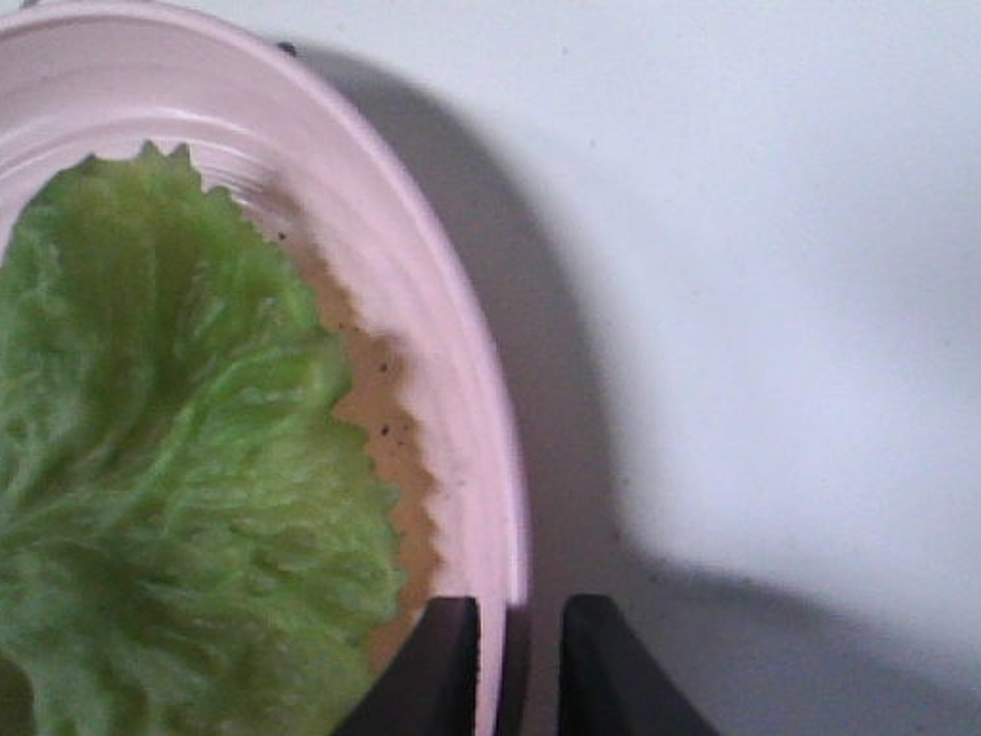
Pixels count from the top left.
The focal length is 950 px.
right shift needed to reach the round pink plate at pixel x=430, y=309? no
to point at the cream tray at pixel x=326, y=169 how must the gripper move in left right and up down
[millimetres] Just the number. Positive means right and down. -34, -54
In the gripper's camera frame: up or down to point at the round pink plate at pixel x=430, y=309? up
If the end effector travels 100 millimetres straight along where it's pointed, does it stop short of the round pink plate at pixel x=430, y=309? no
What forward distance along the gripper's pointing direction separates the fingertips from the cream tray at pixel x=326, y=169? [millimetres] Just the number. 72
